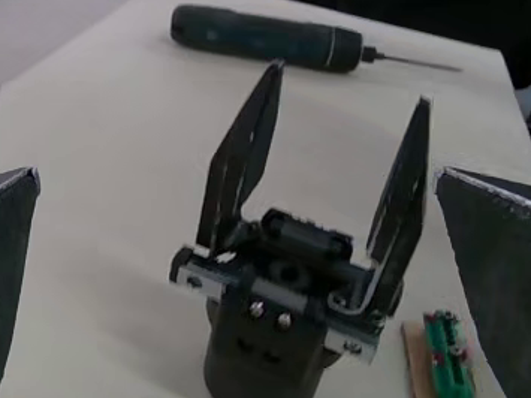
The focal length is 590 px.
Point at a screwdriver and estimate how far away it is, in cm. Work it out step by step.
Location: (208, 29)
Edges: (312, 67), (319, 24)
Size in pixels = sqrt((319 - 312)**2 + (67 - 24)**2) = 44 px
True size ~ 4.0 cm
Depth = focal length * true size / size in pixels = 590 * 4.0 / 44 = 53.6 cm
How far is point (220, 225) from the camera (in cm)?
21.0
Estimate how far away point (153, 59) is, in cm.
50.9
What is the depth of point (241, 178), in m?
0.197
